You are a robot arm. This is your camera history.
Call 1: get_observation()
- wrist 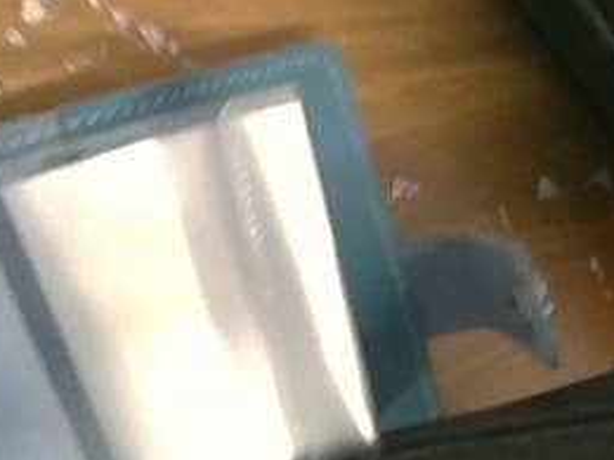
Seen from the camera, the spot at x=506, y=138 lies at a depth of 217 millimeters.
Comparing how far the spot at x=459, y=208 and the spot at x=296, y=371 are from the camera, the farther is the spot at x=459, y=208.
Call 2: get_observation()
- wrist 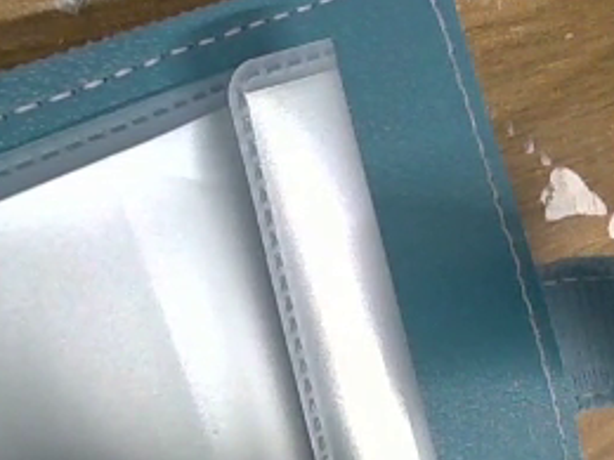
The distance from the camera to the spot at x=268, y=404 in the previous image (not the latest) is 152 millimeters.
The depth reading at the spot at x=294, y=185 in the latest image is 87 millimeters.
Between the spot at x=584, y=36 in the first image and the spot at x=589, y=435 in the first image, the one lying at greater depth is the spot at x=584, y=36 in the first image.
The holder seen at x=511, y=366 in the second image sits 107 millimeters from the camera.
